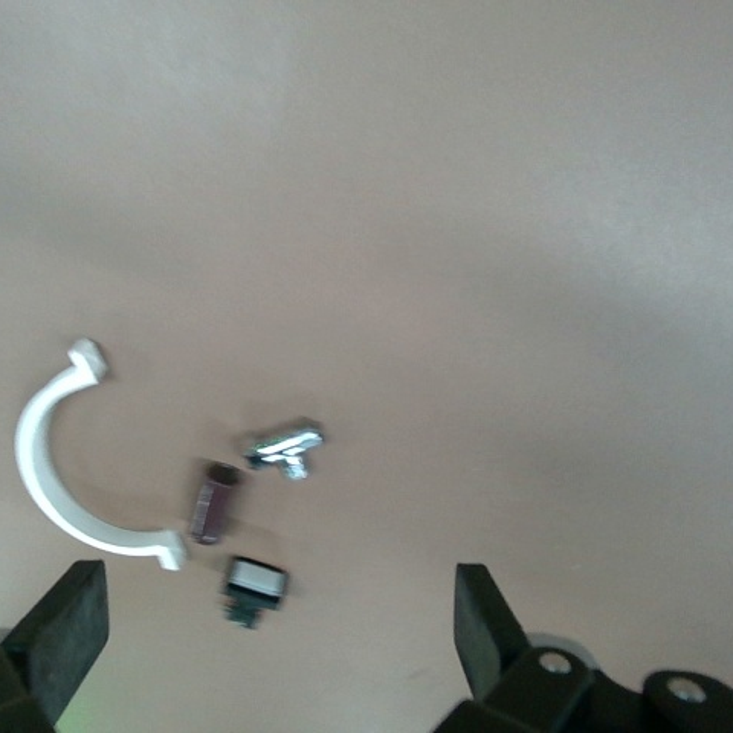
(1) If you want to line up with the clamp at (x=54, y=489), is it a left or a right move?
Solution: That's left.
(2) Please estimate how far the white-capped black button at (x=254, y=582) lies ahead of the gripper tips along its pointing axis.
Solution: About 12.3 inches.
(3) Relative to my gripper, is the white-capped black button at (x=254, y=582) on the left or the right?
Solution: I'm going with left.
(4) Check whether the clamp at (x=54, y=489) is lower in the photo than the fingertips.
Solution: No.
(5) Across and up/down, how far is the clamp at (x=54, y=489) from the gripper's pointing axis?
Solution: Aligning the claw with the clamp at (x=54, y=489) in gripper coordinates takes 8.2 inches to the left and 2.4 inches down.
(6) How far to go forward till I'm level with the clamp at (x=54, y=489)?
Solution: Approximately 12.5 inches.
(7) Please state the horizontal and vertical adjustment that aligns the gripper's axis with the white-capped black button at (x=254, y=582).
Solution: The gripper should go 1.7 inches to the left and 5.5 inches down.
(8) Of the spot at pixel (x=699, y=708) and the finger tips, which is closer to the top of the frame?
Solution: The finger tips are closer to the top edge than the spot at pixel (x=699, y=708).
